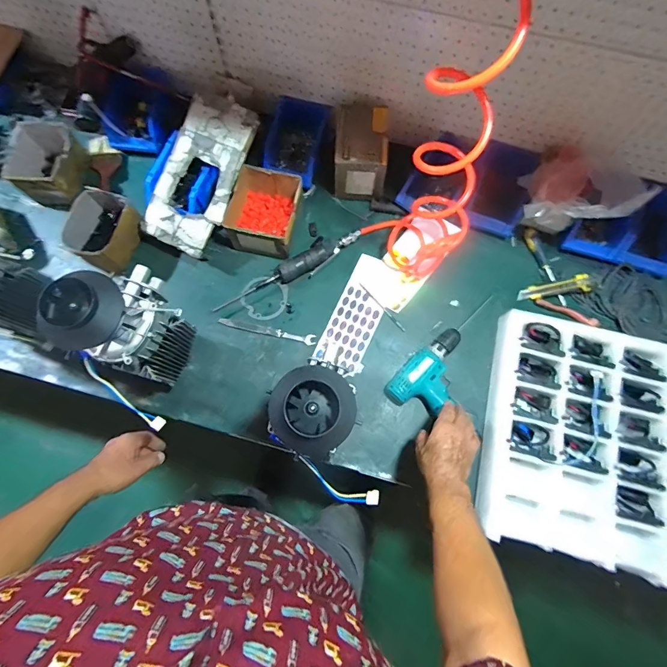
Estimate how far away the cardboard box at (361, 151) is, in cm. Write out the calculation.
Opposite edges: (363, 102), (358, 199)
Real size across the view: about 21.6 cm
Apparent size = sqrt((363 - 358)^2 + (199 - 102)^2) = 97 px
Focal length: about 390 px
Depth = focal length * real size / apparent size = 390 * 21.6 / 97 = 86.8 cm
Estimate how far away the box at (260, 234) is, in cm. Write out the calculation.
Opposite edges: (270, 171), (251, 253)
Real size across the view: about 18.1 cm
Apparent size = sqrt((270 - 251)^2 + (253 - 171)^2) = 84 px
Depth = focal length * real size / apparent size = 390 * 18.1 / 84 = 84.0 cm
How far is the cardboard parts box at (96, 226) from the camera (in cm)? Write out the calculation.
Opposite edges: (68, 212), (137, 246)
Real size across the view: about 16.5 cm
Apparent size = sqrt((137 - 68)^2 + (246 - 212)^2) = 77 px
Depth = focal length * real size / apparent size = 390 * 16.5 / 77 = 83.6 cm
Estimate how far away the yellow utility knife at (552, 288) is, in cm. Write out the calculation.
Opposite edges: (518, 292), (596, 281)
Real size across the view: about 17.3 cm
Apparent size = sqrt((596 - 518)^2 + (292 - 281)^2) = 79 px
Depth = focal length * real size / apparent size = 390 * 17.3 / 79 = 85.4 cm
